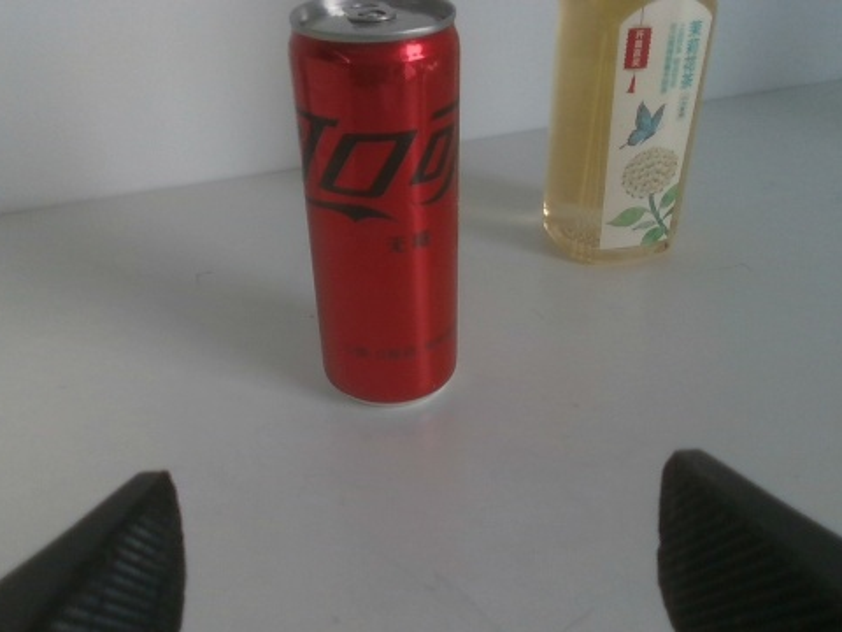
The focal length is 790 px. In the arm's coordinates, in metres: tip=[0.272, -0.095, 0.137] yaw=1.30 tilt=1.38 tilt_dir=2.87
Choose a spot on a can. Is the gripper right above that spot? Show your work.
Can: at (376, 193)
Where the gripper would land: below the image
Gap right in the image ≈ -0.009 m
Gap up in the image ≈ 0.156 m
Image right, in the arm's axes = (cos(yaw), sin(yaw)) = (cos(1.30), sin(1.30)) = (0.267, 0.964)
Image up, in the arm's axes = (-sin(yaw), cos(yaw)) = (-0.964, 0.267)
Move = gap right · image right + gap up · image up = -0.009 · (0.267, 0.964) + 0.156 · (-0.964, 0.267) = (-0.153, 0.033) m
Goal = tip + move = (0.272, -0.095) + (-0.153, 0.033) = (0.119, -0.062) m
Length of the move = √((-0.153)² + 0.033²) = 0.157 m
Lined up (within 0.02 m)? 0.157 ≥ 0.02, so no
